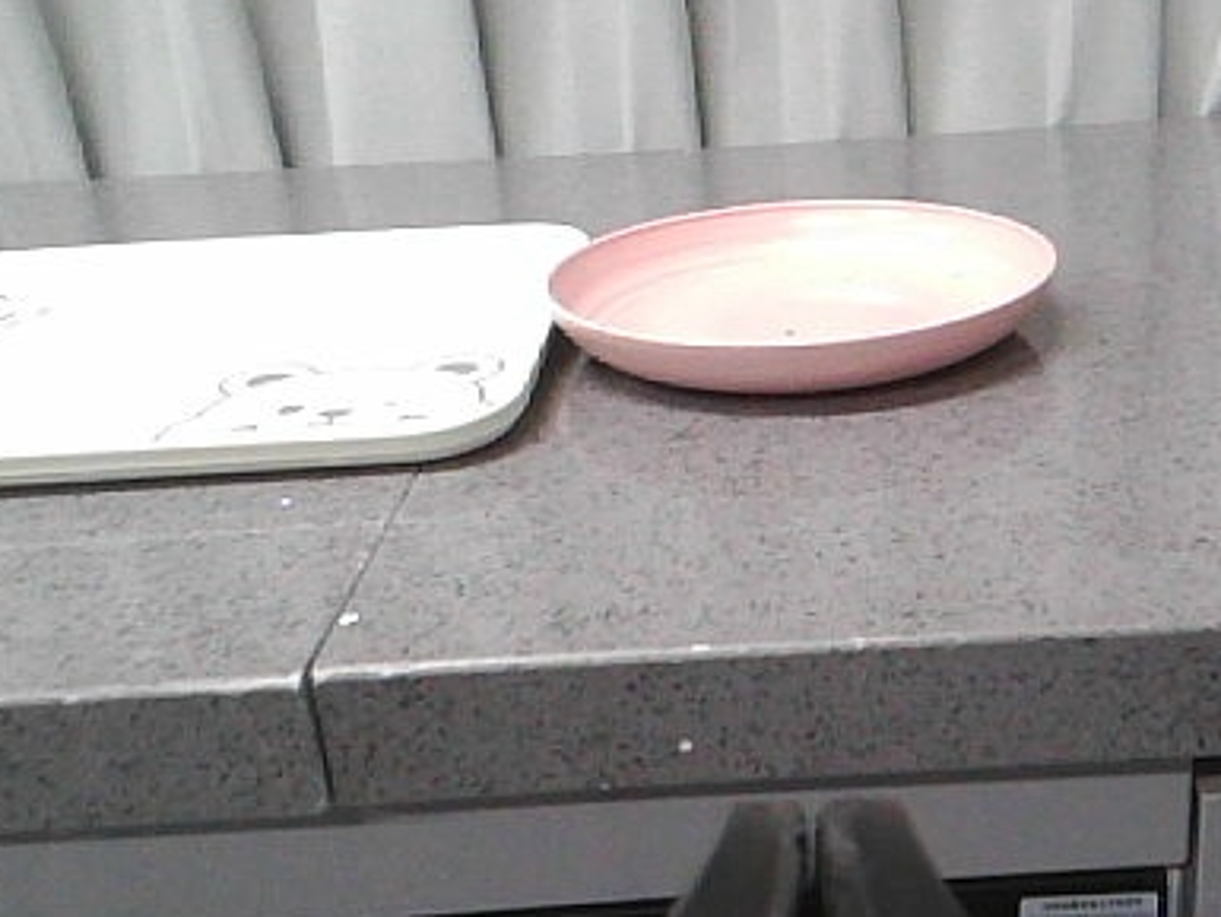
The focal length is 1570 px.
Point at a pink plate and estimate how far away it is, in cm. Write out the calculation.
Position in the image: (803, 296)
Opposite edges: (553, 296), (1035, 296)
Size in pixels = 1035 - 553 = 482 px
Actual size ~ 18.8 cm
Distance = focal length * actual size / size in pixels = 1570 * 18.8 / 482 = 61.2 cm
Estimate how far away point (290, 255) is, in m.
0.73
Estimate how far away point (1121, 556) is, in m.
0.43
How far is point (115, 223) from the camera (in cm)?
86.0
